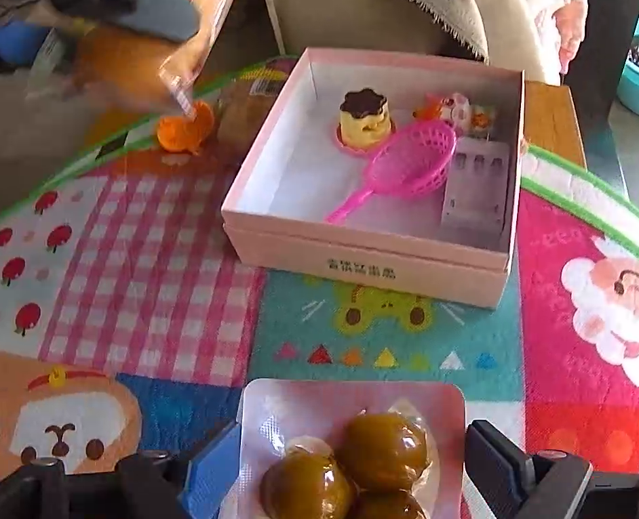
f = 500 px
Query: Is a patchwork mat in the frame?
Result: yes
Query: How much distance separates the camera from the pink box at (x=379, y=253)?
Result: approximately 32.5cm
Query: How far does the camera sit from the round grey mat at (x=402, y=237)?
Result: The camera can't see the round grey mat from here.
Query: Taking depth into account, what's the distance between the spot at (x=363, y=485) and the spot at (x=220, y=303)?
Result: approximately 28.3cm
